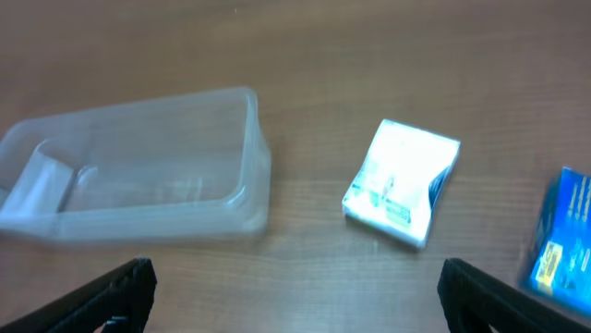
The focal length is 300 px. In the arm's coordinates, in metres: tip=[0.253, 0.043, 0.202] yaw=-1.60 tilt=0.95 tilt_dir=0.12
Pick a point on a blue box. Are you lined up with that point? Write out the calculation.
Blue box: pixel (559, 269)
Spot straight below the gripper: (339, 311)
Offset right in the picture ≈ 0.176 m
Offset up in the picture ≈ 0.026 m
Picture right, in the arm's axes = (cos(yaw), sin(yaw)) = (cos(-1.60), sin(-1.60)) = (-0.029, -1.000)
Picture up, in the arm's axes = (-sin(yaw), cos(yaw)) = (1.000, -0.029)
Move = offset right × picture right + offset up × picture up = 0.176 × (-0.029, -1.000) + 0.026 × (1.000, -0.029) = (0.021, -0.177) m
Goal = tip + move = (0.253, 0.043) + (0.021, -0.177) = (0.274, -0.134) m
Distance to move = √(0.021² + (-0.177)²) = 0.178 m
Lined up (within 0.02 m)? 0.178 ≥ 0.02, so no
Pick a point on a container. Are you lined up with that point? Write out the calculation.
Container: pixel (149, 169)
Spot straight below the gripper: (339, 311)
Offset right in the picture ≈ -0.251 m
Offset up in the picture ≈ 0.180 m
Picture right, in the arm's axes = (cos(yaw), sin(yaw)) = (cos(-1.60), sin(-1.60)) = (-0.029, -1.000)
Picture up, in the arm's axes = (-sin(yaw), cos(yaw)) = (1.000, -0.029)
Move = offset right × picture right + offset up × picture up = -0.251 × (-0.029, -1.000) + 0.180 × (1.000, -0.029) = (0.187, 0.246) m
Goal = tip + move = (0.253, 0.043) + (0.187, 0.246) = (0.440, 0.289) m
Distance to move = √(0.187² + 0.246²) = 0.309 m
Lined up (within 0.02 m)? 0.309 ≥ 0.02, so no
